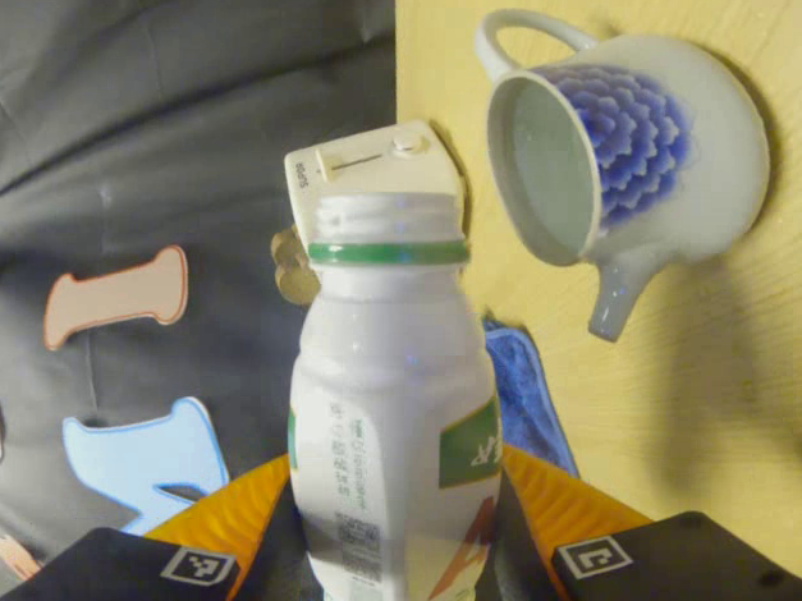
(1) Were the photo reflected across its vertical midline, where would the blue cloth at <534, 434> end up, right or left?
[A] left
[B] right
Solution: [A] left
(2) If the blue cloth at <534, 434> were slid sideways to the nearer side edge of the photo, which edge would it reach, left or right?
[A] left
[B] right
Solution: [B] right
